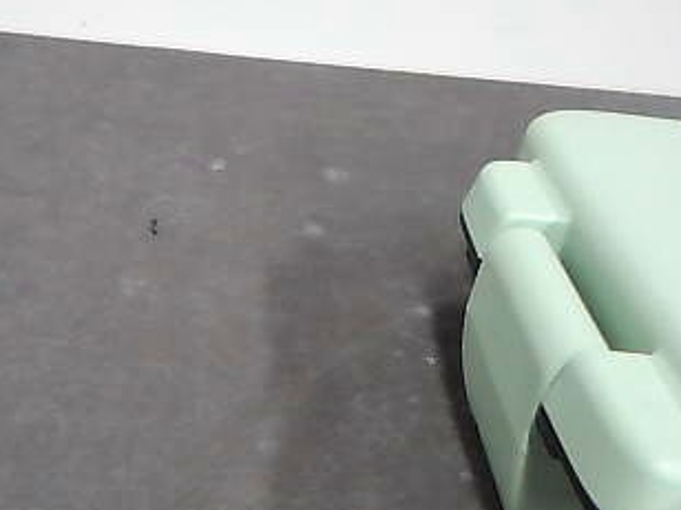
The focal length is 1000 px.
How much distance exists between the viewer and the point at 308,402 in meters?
0.356

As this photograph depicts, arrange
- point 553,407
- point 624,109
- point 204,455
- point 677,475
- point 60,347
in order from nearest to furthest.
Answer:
point 677,475
point 553,407
point 204,455
point 60,347
point 624,109

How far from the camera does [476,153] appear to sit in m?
0.598

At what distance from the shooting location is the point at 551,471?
0.286m

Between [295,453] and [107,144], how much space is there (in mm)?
263

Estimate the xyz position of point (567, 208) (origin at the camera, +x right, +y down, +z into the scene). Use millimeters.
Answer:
(74, -15, 343)

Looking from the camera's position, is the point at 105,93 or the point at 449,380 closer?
the point at 449,380

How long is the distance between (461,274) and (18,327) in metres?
0.199

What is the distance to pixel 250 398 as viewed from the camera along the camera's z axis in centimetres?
35.3

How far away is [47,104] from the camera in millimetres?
570

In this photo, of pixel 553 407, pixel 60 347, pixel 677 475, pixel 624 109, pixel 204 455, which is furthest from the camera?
pixel 624 109

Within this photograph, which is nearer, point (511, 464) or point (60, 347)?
point (511, 464)

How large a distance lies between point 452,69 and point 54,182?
13.46 inches

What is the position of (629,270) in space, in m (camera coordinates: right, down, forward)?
(0.082, 0.005, 0.300)

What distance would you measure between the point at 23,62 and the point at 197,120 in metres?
0.133

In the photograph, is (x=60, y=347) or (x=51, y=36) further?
(x=51, y=36)

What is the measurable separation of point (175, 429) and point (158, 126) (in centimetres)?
27.5

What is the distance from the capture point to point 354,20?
2.313ft

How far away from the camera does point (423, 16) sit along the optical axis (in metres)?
0.710

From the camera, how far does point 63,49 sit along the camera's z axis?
66.4cm

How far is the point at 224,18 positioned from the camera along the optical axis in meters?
0.693

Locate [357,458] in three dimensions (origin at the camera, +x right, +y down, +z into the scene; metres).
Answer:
(0.006, 0.068, 0.334)

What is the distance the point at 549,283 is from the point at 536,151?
0.088 m
